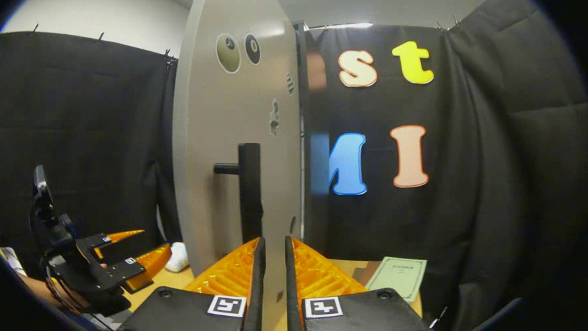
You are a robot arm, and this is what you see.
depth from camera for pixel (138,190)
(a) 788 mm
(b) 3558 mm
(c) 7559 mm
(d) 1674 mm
(a) 788 mm
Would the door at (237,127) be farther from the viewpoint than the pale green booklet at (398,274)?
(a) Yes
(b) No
(b) No
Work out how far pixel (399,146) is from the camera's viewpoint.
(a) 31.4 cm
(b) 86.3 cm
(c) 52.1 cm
(b) 86.3 cm
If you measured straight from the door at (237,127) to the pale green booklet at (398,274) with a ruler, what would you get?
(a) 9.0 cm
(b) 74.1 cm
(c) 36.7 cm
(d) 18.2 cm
(b) 74.1 cm
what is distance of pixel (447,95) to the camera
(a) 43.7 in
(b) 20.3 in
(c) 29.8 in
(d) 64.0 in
(c) 29.8 in
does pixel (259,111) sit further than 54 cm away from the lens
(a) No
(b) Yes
(a) No
